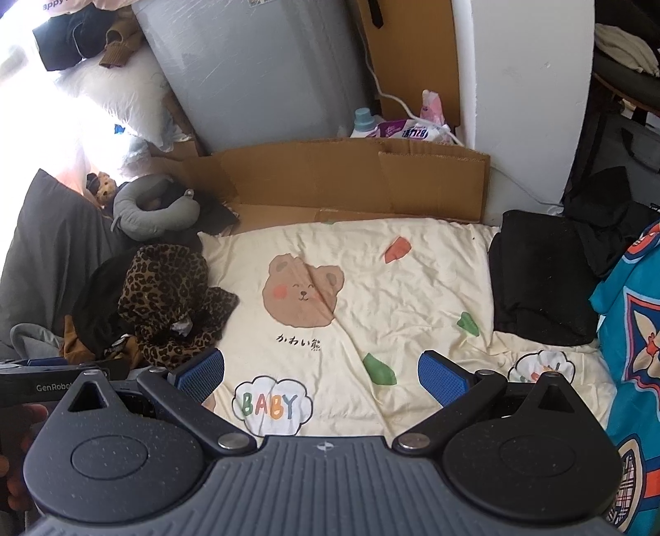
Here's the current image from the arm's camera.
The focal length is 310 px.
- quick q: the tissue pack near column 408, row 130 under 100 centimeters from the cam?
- yes
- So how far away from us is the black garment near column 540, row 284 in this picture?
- 52.7 centimeters
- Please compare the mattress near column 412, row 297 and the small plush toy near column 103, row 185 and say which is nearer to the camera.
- the mattress
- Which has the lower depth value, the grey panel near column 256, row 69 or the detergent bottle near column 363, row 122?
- the grey panel
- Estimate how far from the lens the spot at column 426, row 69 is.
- 69.3 centimeters
